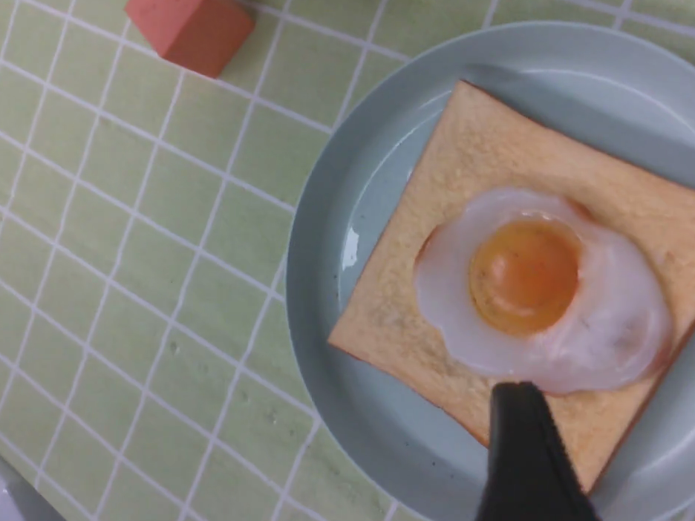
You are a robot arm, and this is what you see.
- Work out which of the point at x=361, y=73 and the point at x=44, y=59 is closer to the camera.
[1] the point at x=361, y=73
[2] the point at x=44, y=59
- [1]
- Which is the more distant of the point at x=359, y=20 and the point at x=196, y=89?
[1] the point at x=359, y=20
[2] the point at x=196, y=89
- [2]
- From where the camera sits, does the point at x=158, y=19 lie nearer than the point at x=526, y=320?
[1] No
[2] Yes
- [1]
- Camera-to-point at x=207, y=50 range?
[1] 327 mm
[2] 481 mm
[3] 222 mm
- [1]
- How far would I have to move to get from the point at x=44, y=59 to the point at x=526, y=320 in a straight line?
[1] 134 mm
[2] 334 mm
[3] 212 mm
[4] 85 mm
- [2]
